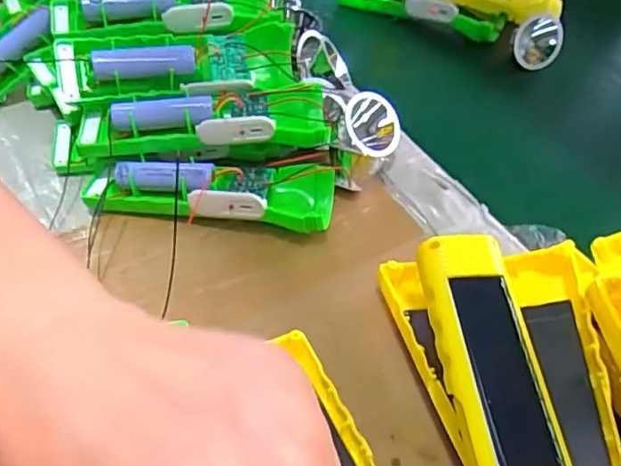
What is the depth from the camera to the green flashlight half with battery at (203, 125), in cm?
37.3
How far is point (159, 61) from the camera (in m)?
0.36
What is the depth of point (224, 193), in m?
0.35
